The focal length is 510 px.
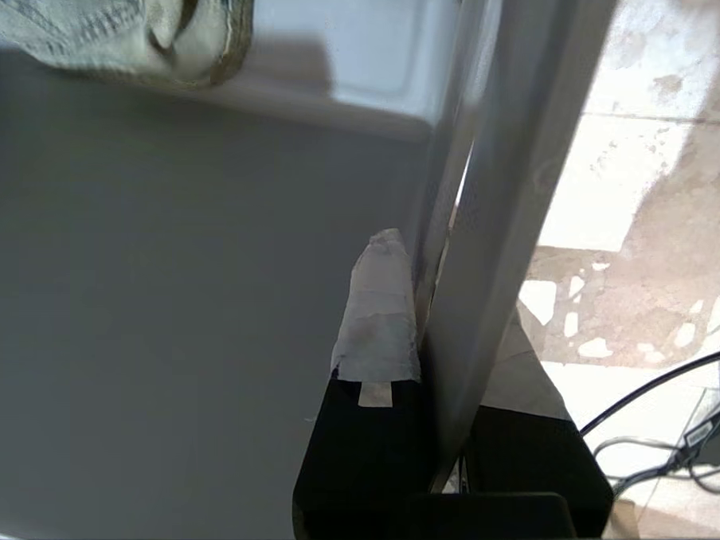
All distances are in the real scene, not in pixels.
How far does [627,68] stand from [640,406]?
456 mm

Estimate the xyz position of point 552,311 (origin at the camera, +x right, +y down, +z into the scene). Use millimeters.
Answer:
(244, 52, 636)

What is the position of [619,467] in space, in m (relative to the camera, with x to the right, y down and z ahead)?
(0.391, 0.297, 0.752)

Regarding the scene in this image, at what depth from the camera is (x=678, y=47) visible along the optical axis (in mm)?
451

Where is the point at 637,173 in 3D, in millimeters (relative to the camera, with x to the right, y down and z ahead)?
(290, -101, 520)

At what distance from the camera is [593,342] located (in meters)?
0.648

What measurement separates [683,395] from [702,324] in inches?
4.75

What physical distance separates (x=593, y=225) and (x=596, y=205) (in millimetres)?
26

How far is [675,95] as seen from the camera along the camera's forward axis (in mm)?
473

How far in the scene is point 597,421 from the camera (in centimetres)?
70.8

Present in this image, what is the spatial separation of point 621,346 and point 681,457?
224 mm

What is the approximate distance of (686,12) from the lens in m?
0.435

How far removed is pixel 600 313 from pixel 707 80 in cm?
28.4

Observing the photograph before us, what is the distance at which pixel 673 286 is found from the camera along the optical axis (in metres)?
0.581

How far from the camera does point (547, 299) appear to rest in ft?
2.063

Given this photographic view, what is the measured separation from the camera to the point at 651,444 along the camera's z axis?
71.7cm

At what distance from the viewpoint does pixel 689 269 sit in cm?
56.6
